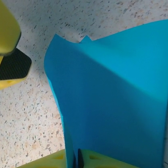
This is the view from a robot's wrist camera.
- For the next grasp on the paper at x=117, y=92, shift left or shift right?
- Right.
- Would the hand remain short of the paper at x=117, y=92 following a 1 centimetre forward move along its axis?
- Yes.
